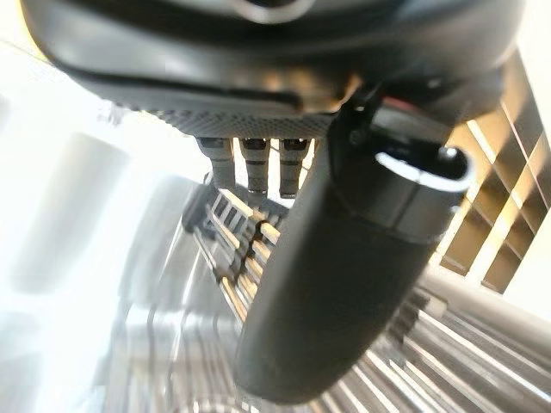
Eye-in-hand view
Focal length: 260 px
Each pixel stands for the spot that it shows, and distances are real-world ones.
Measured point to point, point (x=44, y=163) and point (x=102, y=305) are eighteen centimetres apart.
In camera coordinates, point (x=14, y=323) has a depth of twenty-seven centimetres.
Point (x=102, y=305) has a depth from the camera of thirty-four centimetres.
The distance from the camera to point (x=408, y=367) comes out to twenty-five centimetres.
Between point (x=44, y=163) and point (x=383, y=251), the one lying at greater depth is point (x=44, y=163).
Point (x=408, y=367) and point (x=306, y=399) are twenty-three centimetres apart.
